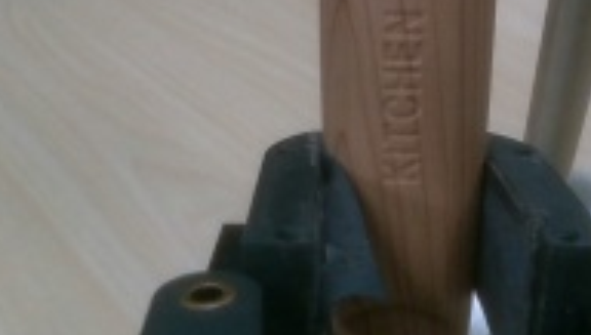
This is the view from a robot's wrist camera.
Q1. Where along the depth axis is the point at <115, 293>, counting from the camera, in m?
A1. 0.309 meters

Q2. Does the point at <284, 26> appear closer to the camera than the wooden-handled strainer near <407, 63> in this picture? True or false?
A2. false

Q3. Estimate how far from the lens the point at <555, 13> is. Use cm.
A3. 19.0 centimeters

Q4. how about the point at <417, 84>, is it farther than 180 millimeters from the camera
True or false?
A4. false

